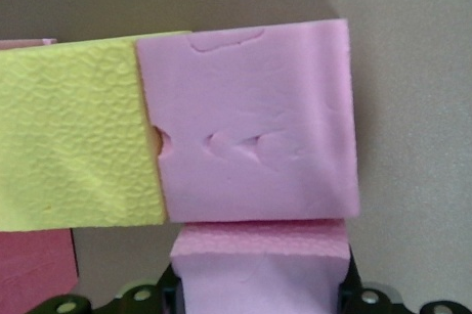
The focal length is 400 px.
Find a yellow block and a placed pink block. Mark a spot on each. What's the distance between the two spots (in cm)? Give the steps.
Yellow block: pixel (59, 133), depth ≈ 12.1 cm
Placed pink block: pixel (251, 104), depth ≈ 11.6 cm
Gap across the image ≈ 6.0 cm
Depth gap = 12.1 - 11.6 = 0.5 cm
Total distance = √(gap across the image² + depth gap²) = √(6.0² + 0.5²) = 6.0 cm
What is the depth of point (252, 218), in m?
0.125
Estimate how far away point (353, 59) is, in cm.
16.6
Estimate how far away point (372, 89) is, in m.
0.168
